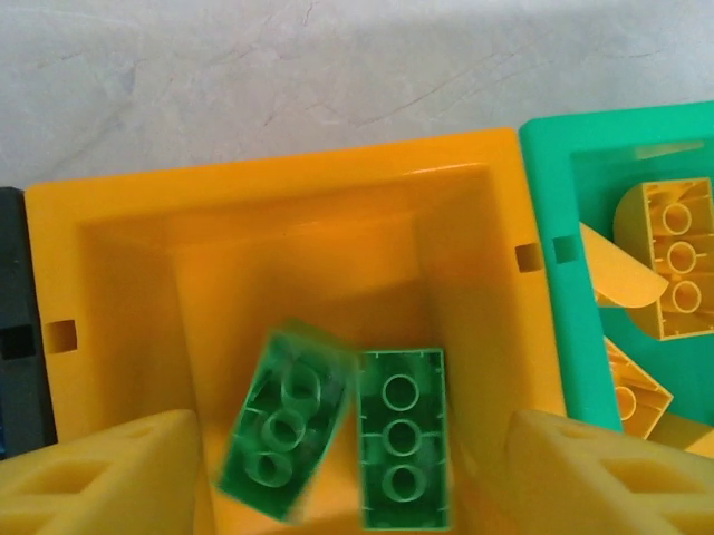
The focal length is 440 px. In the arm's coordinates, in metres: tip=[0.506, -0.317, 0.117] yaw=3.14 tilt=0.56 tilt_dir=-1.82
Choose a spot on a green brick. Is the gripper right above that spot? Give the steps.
Green brick: at (399, 383)
Spot straight below the gripper: (330, 391)
Error right in the picture ~ 0.027 m
Error up in the picture ~ -0.001 m
Picture right, in the arm's axes = (cos(yaw), sin(yaw)) = (cos(3.14), sin(3.14)) = (-1.000, 0.002)
Picture up, in the arm's axes = (-sin(yaw), cos(yaw)) = (-0.002, -1.000)
Move = error right * picture right + error up * picture up = 0.027 * (-1.000, 0.002) + (-0.001) * (-0.002, -1.000) = (-0.027, 0.001) m
New position = tip + move = (0.506, -0.317) + (-0.027, 0.001) = (0.479, -0.316) m
Distance to move = sqrt((-0.027)**2 + 0.001**2) = 0.027 m
Lined up (within 0.02 m)? 0.027 >= 0.02, so no
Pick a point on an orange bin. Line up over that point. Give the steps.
Orange bin: at (403, 244)
Spot straight below the gripper: (330, 391)
Error right in the picture ~ 0.034 m
Error up in the picture ~ 0.053 m
Picture right, in the arm's axes = (cos(yaw), sin(yaw)) = (cos(3.14), sin(3.14)) = (-1.000, 0.002)
Picture up, in the arm's axes = (-sin(yaw), cos(yaw)) = (-0.002, -1.000)
Move = error right * picture right + error up * picture up = 0.034 * (-1.000, 0.002) + 0.053 * (-0.002, -1.000) = (-0.034, -0.053) m
New position = tip + move = (0.506, -0.317) + (-0.034, -0.053) = (0.472, -0.370) m
Distance to move = sqrt((-0.034)**2 + (-0.053)**2) = 0.063 m
Lined up before the move (within 0.02 m)? 0.063 >= 0.02, so no
